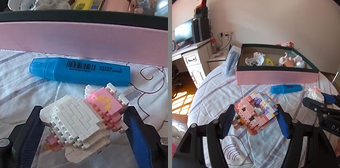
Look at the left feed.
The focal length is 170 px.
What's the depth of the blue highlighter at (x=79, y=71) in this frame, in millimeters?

158 mm

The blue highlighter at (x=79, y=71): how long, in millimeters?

102 mm

